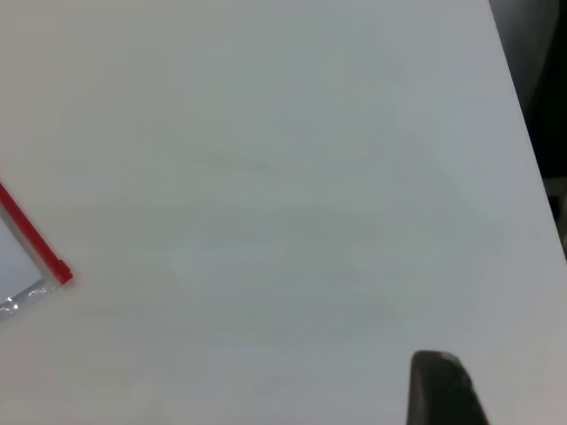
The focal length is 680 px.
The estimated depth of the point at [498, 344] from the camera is 51 cm.
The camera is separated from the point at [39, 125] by 58 cm.
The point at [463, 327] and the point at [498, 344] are 3 cm apart.
